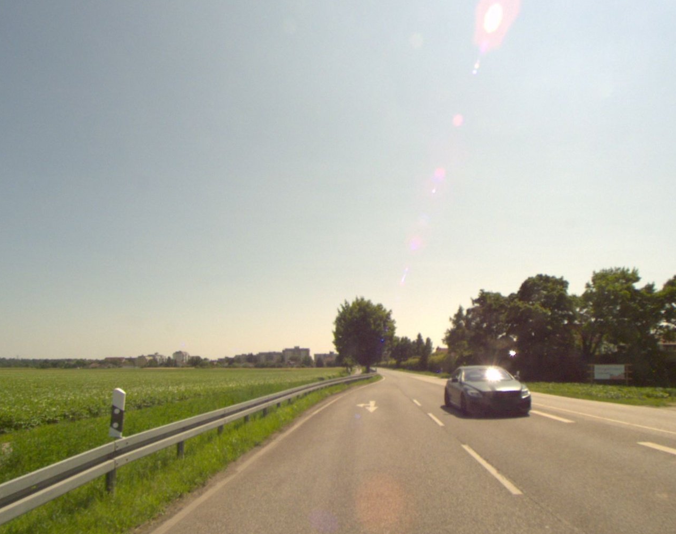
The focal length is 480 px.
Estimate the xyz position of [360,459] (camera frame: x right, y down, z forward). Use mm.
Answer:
(409, 3316, 7908)

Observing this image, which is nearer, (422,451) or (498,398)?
(422,451)

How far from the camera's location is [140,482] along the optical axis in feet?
20.1

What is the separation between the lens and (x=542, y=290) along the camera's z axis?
59102 mm

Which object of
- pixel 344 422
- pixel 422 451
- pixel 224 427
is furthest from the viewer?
pixel 344 422

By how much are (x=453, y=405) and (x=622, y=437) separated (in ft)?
20.2

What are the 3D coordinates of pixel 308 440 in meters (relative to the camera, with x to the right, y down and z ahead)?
(-0.65, 3.85, 10.38)

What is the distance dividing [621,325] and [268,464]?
55.3 meters

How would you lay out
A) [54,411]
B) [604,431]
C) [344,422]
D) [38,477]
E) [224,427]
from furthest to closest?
1. [54,411]
2. [344,422]
3. [604,431]
4. [224,427]
5. [38,477]

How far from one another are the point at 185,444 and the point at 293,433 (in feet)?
15.4

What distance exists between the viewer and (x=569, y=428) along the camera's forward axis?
1044 cm

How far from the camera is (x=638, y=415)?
520 inches

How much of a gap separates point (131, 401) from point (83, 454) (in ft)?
47.5

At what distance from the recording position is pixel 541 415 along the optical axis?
1324 cm

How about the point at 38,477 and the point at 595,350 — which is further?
the point at 595,350

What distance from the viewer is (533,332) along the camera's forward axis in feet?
162

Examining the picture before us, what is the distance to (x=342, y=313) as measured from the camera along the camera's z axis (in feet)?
230

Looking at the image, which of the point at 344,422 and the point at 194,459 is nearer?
the point at 194,459

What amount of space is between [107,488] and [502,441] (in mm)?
7278

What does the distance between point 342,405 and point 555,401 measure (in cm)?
889

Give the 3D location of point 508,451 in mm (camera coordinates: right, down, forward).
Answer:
(3142, 3305, 8124)

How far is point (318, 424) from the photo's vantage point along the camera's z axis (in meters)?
13.0

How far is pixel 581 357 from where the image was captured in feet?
189
